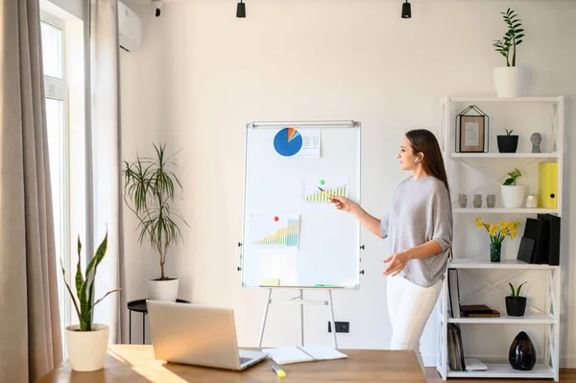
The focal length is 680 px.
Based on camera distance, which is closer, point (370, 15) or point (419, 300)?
point (419, 300)

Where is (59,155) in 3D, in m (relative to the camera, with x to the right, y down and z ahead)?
(-1.37, -0.21, 4.10)

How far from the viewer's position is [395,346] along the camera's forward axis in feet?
11.2

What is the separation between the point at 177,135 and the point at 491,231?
2.32 m

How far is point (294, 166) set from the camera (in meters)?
4.33

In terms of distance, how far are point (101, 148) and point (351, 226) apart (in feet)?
5.30

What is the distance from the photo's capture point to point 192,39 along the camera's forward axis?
4.95m

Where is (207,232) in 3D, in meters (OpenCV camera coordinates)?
(-0.58, 0.30, 4.99)

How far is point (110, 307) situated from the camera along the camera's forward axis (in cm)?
419

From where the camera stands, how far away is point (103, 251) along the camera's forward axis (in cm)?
269

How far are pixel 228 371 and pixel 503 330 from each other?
124 inches

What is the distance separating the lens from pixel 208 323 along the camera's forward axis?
236 cm

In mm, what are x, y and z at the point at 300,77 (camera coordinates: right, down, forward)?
(93, -822, 4926)

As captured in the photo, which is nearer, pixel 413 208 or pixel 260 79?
pixel 413 208

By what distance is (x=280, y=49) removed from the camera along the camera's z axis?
4.92 m

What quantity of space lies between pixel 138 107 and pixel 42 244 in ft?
6.87

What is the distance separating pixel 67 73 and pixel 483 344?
3.40m

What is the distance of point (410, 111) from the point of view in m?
4.90

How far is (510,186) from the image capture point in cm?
469

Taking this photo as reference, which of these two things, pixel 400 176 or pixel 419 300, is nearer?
pixel 419 300

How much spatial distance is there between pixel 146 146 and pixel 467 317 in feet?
8.44
